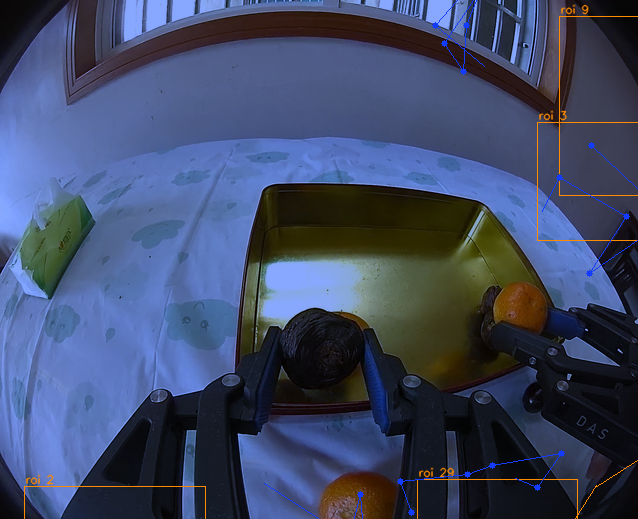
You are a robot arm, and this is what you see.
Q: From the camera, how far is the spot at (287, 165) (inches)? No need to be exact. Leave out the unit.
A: 13
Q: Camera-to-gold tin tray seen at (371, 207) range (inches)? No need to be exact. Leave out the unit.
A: 9
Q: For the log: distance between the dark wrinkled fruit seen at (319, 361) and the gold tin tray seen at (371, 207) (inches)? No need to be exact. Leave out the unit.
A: 7
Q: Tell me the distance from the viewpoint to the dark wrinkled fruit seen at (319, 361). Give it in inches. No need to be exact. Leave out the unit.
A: 4
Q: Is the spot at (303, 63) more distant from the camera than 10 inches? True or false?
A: true
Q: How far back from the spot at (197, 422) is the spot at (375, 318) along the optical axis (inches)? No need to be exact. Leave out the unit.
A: 5
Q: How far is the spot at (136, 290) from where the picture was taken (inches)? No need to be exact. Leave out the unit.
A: 7
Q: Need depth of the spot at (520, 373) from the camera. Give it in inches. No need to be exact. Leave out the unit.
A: 6
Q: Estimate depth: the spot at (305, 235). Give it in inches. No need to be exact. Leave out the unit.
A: 9
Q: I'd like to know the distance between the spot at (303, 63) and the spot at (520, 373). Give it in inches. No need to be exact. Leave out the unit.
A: 25
